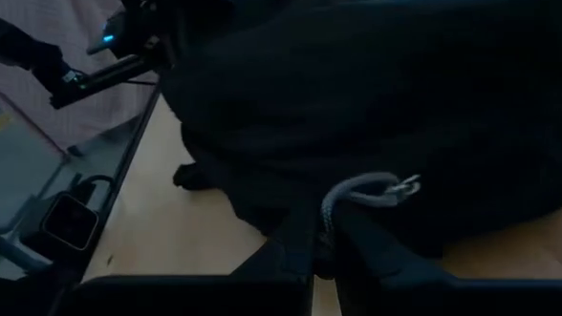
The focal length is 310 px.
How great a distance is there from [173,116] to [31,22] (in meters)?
2.179

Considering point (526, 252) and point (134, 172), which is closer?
point (526, 252)

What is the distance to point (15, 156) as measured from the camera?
118.17 inches

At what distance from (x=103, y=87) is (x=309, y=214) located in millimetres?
715

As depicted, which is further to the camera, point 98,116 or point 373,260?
point 98,116

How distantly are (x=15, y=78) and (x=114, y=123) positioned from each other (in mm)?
652

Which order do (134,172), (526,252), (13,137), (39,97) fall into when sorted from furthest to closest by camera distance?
(13,137) > (39,97) > (134,172) > (526,252)

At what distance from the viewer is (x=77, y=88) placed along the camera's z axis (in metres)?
0.675

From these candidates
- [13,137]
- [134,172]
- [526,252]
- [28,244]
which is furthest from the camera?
[13,137]

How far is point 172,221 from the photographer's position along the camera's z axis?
11.37 inches

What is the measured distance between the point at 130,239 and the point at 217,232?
95mm

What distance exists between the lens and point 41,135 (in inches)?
97.34

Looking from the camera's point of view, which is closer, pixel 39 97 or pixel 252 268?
pixel 252 268

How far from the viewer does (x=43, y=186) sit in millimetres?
2349

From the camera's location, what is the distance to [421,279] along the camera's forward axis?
5.5cm

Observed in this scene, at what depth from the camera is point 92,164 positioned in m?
2.309

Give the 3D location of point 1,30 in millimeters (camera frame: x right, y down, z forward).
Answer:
(-490, -225, 566)

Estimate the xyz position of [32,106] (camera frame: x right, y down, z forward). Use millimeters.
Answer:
(-1802, -375, 2323)

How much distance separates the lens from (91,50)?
96.7 cm

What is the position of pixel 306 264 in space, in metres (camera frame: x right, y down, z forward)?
(0.005, 0.021, 0.062)

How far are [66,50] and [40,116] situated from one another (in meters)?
0.645

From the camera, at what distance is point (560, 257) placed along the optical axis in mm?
158

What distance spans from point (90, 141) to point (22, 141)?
1.191m
